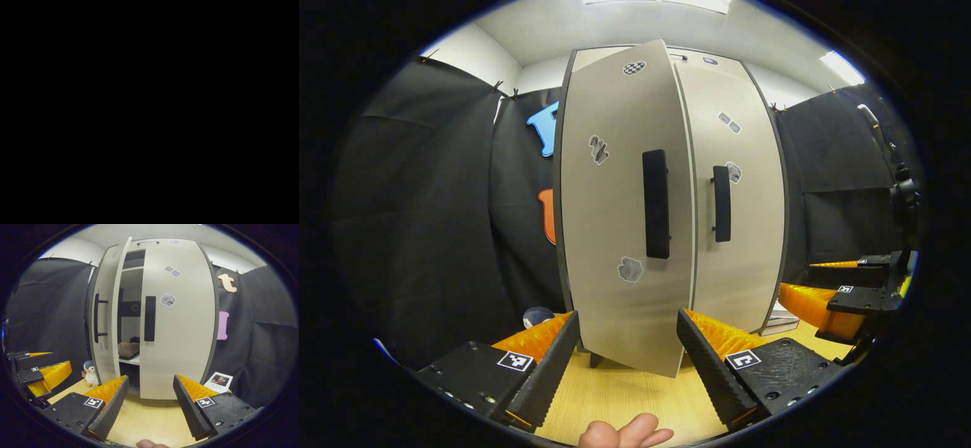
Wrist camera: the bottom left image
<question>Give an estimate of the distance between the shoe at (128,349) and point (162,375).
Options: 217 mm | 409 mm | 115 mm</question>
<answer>217 mm</answer>
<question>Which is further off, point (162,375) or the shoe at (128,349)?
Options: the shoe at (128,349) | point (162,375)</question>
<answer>the shoe at (128,349)</answer>
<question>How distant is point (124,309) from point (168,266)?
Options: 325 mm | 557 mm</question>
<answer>557 mm</answer>
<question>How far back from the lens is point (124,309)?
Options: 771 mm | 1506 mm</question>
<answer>771 mm</answer>
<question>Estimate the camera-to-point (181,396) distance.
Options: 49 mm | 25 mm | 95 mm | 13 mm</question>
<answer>95 mm</answer>
